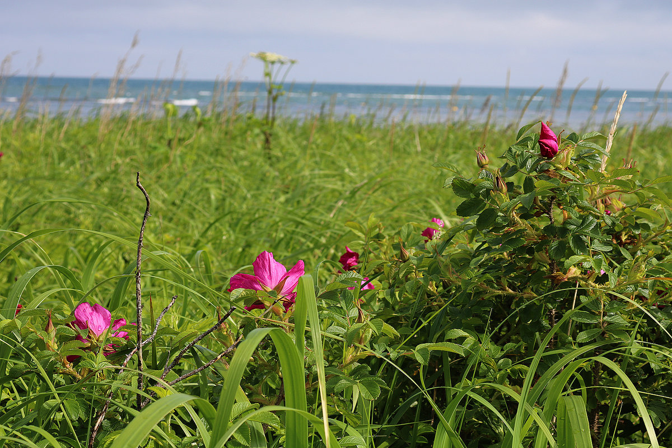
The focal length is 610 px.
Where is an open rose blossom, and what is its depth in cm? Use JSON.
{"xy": [270, 279], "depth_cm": 66.3}
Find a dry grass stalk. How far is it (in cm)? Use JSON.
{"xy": [612, 130], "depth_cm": 77.0}
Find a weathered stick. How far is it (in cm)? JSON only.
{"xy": [139, 292], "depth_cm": 59.2}
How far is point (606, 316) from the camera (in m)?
0.677
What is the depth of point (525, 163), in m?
0.691
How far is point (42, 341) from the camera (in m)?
0.637
